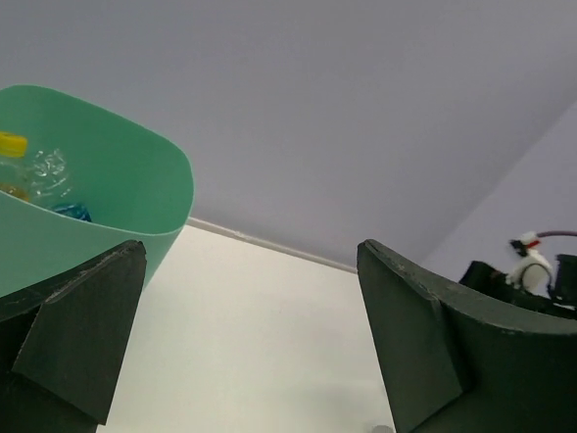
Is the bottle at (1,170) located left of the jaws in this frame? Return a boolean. true
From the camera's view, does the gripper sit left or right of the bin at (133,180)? right
